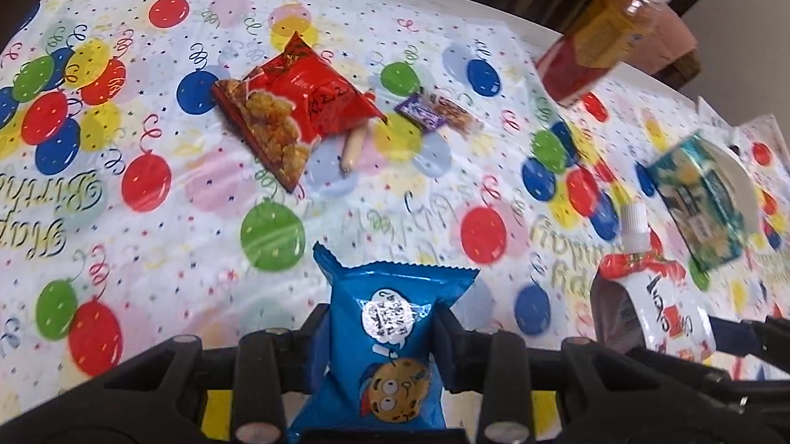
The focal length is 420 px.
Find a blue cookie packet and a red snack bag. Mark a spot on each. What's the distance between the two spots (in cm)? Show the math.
Blue cookie packet: pixel (381, 382), depth ~ 13.8 cm
Red snack bag: pixel (290, 100), depth ~ 27.0 cm
Gap across the image ~ 14.7 cm
Depth gap = 27.0 - 13.8 = 13.2 cm
Total distance = sqrt(gap across the image**2 + depth gap**2) = sqrt(14.7**2 + 13.2**2) = 19.8 cm
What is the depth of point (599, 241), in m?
0.38
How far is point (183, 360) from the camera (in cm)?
8.3
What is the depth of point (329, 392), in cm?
14.0
